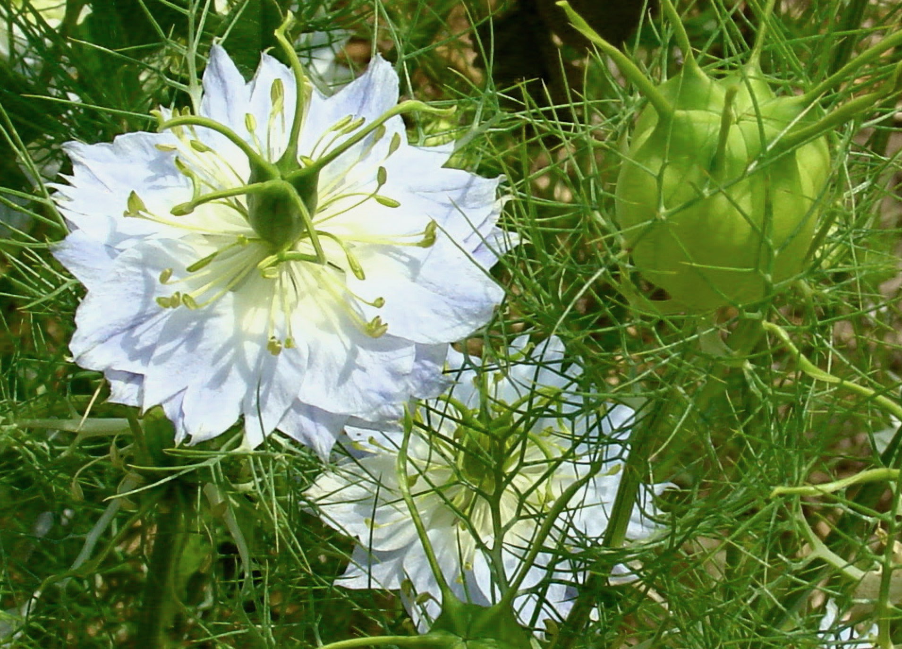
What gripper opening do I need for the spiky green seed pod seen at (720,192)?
22 mm
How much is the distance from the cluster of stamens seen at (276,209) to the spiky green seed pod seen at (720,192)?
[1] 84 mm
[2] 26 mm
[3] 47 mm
3
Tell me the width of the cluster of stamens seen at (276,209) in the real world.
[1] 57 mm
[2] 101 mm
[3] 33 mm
3
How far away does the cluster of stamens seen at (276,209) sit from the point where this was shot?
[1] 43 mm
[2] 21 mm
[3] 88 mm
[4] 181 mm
4
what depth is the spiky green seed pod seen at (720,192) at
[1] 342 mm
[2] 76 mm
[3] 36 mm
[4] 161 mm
4
